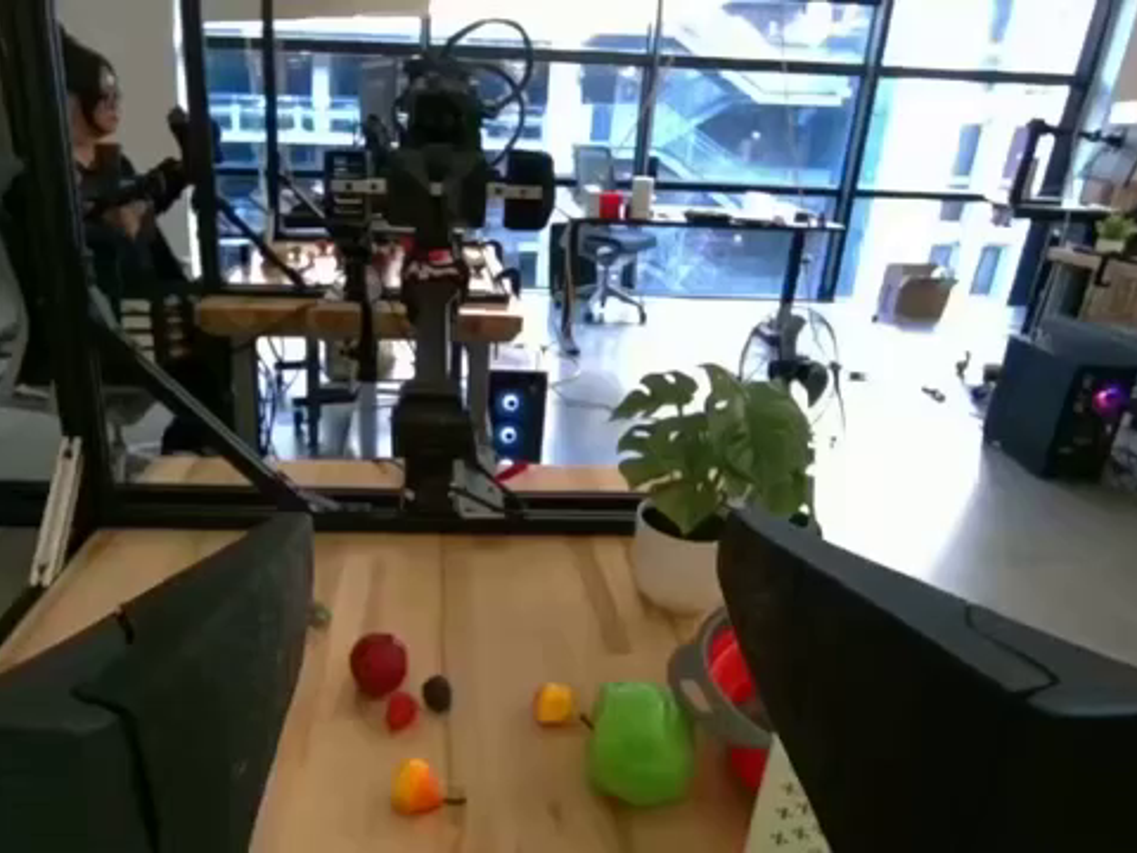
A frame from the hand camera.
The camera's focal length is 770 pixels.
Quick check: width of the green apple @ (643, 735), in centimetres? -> 6.8 cm
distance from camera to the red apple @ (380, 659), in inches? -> 23.3 in
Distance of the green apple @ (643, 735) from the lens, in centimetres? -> 49.9 cm
